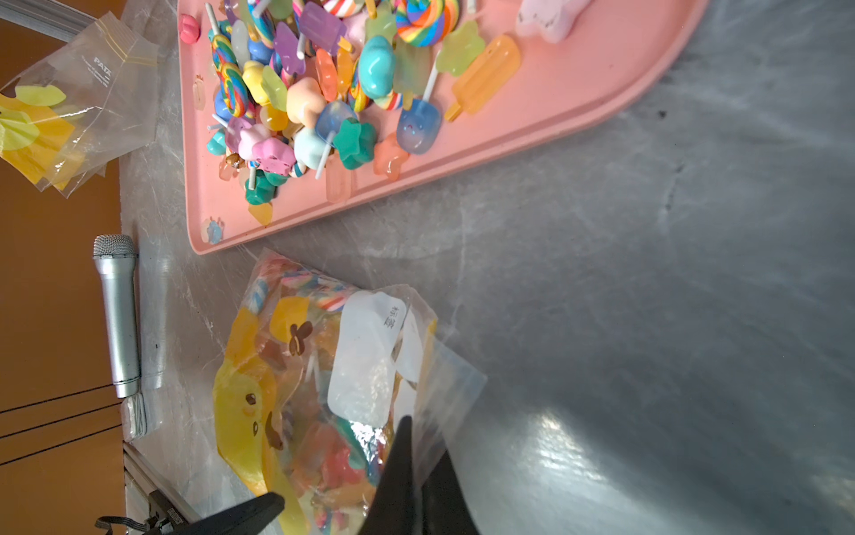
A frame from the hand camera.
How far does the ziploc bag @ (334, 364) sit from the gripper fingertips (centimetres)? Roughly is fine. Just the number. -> 6
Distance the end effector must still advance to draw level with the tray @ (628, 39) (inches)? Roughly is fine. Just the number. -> 2
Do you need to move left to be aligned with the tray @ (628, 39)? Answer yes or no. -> no
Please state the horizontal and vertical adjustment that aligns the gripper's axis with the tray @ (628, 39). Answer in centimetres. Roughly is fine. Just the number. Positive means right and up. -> [7, 10]
